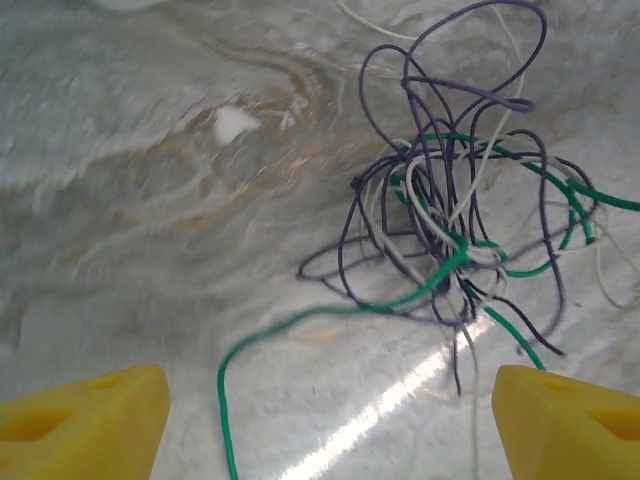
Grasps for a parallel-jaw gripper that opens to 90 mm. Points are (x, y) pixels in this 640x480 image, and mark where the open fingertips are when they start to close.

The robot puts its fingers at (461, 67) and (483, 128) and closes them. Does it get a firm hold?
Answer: Yes

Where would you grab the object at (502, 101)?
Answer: [[470, 120], [472, 78]]

